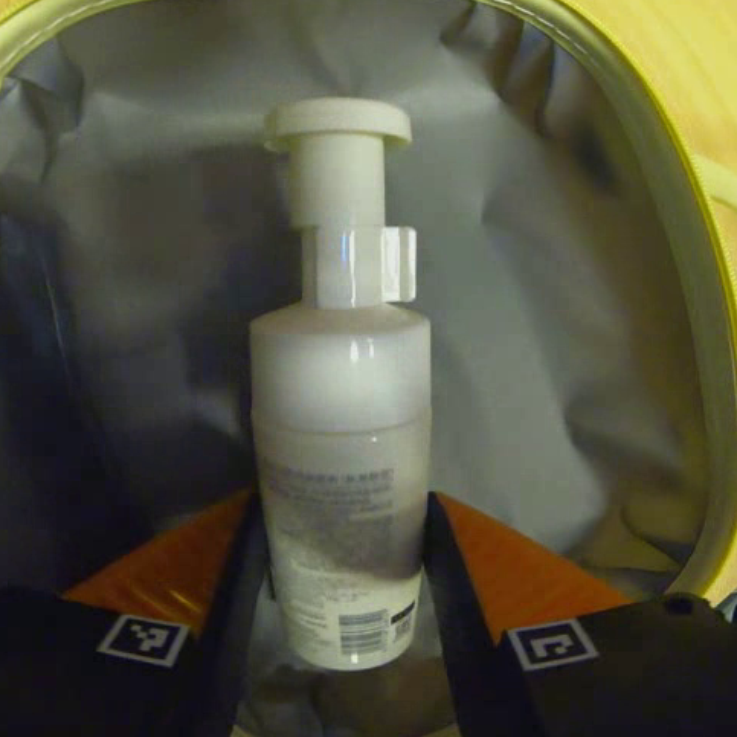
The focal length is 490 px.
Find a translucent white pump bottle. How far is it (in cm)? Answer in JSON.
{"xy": [339, 348], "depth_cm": 8.9}
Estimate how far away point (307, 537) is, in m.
0.10
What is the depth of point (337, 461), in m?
0.09
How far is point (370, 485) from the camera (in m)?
0.09
